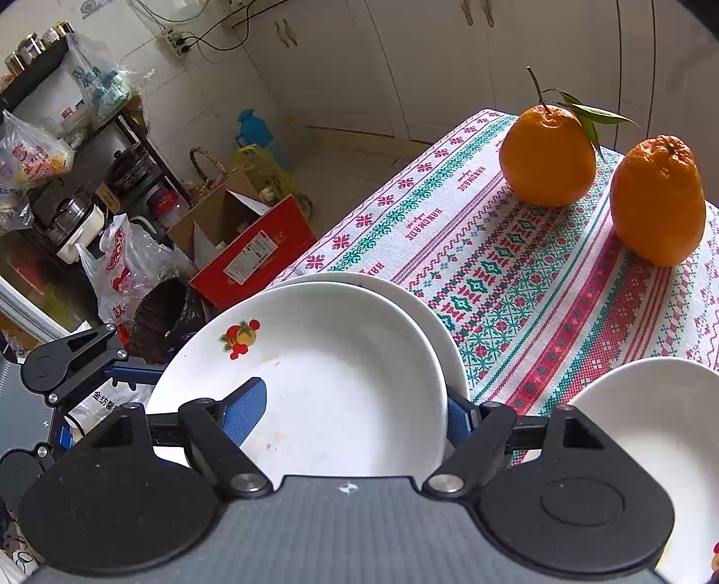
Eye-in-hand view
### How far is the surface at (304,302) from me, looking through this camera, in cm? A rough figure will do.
18 cm

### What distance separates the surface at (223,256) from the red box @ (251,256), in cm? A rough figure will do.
7 cm

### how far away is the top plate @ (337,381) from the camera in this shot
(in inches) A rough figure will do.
6 in

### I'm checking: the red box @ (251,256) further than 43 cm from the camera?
yes

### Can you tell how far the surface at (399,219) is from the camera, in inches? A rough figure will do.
10 in

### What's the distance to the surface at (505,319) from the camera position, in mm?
192 mm

